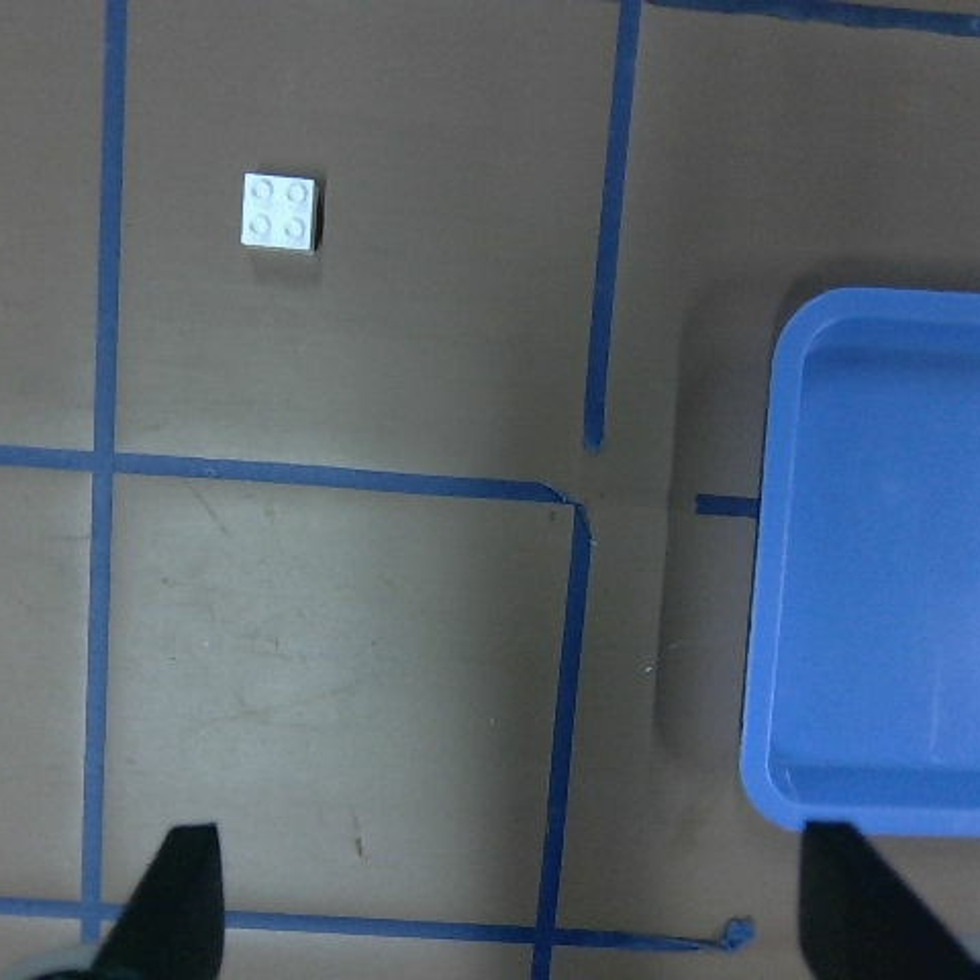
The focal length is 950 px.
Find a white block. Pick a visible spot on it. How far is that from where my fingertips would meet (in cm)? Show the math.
Where the fingertips would meet: pixel (515, 833), depth ≈ 16.0 cm
White block: pixel (276, 203), depth ≈ 44.2 cm
Forward = object depth − fingertip depth = 44.2 − 16.0 = 28.2 cm
Right of the fingertips ≈ -9.0 cm
Down from the fingertips ≈ -19.3 cm
Distance = √(forward² + right² + down²) = √(28.2² + (-9.0)² + (-19.3)²) = 35.3 cm
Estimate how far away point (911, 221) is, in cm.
46.5
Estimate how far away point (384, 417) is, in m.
0.472
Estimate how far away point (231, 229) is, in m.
0.459
